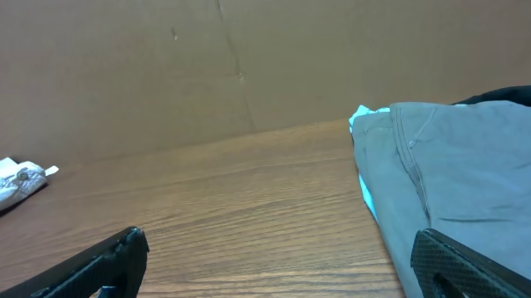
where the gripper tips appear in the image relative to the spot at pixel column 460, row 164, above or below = below
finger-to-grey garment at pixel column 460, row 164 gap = 305 mm
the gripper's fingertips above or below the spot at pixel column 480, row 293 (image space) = above
